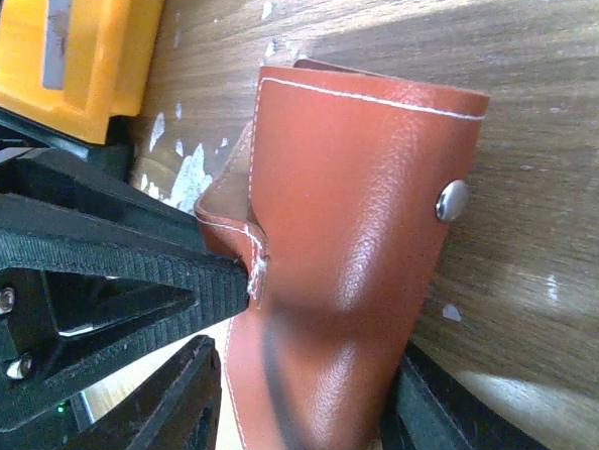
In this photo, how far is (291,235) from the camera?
0.274ft

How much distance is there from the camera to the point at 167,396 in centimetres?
6.6

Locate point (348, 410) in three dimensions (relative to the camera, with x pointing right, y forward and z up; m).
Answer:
(0.009, 0.076, -0.035)

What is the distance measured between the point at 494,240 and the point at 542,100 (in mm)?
27

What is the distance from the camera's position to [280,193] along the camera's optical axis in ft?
0.281

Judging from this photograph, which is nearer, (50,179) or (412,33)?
(412,33)

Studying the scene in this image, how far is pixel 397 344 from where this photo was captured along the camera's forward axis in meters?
0.073

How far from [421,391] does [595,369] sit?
0.029 meters

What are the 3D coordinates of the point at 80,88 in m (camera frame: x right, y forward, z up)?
(-0.114, 0.201, 0.071)

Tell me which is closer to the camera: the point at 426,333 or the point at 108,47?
the point at 426,333

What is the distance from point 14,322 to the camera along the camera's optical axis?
3.94 inches

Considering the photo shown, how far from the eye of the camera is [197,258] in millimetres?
104

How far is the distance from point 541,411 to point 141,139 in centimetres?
24.2

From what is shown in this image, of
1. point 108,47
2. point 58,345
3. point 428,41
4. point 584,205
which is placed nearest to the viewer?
point 584,205

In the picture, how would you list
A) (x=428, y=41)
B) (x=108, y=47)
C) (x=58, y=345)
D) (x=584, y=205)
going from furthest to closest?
(x=108, y=47) > (x=58, y=345) > (x=428, y=41) > (x=584, y=205)

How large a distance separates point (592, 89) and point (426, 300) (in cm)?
5.1

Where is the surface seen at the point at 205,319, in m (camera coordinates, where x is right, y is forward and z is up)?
(-0.026, 0.110, -0.026)

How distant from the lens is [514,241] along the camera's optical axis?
2.95 inches

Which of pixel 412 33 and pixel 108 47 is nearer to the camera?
pixel 412 33

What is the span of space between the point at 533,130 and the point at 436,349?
4.9 centimetres

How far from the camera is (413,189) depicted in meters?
0.060

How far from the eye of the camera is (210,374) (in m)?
0.092

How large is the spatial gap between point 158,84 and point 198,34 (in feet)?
0.170
